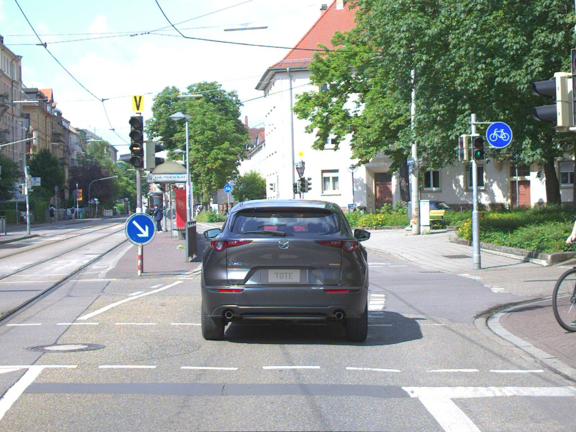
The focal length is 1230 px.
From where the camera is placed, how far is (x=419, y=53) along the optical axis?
33320 millimetres

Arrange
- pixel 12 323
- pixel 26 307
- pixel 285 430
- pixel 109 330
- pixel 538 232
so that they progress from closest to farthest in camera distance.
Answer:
pixel 285 430, pixel 109 330, pixel 12 323, pixel 26 307, pixel 538 232

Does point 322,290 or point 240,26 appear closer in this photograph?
point 322,290

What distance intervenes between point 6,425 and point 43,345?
4.69 meters

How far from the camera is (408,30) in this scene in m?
33.1

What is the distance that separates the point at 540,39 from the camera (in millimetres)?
30903

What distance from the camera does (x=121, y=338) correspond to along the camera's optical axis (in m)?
13.3

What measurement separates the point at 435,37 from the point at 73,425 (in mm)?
25343

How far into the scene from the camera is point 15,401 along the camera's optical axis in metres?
9.17

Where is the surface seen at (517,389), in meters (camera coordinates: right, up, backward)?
(1.86, -1.40, -10.03)

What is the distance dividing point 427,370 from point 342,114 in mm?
62303

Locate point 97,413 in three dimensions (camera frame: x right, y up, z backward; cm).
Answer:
(-134, -138, -869)

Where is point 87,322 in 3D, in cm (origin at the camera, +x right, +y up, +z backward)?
(-248, -131, -1520)

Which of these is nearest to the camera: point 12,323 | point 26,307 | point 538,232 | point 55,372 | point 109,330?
point 55,372

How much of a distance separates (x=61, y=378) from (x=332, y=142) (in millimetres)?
64518

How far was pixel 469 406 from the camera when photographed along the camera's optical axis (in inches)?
363

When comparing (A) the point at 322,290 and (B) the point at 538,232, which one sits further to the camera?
(B) the point at 538,232

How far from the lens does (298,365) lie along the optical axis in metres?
11.5

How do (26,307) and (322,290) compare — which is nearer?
(322,290)

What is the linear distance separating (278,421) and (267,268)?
394cm

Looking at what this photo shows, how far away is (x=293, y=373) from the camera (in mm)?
10827

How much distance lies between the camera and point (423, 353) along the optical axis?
12.3 m

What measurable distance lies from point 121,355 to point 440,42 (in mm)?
23830
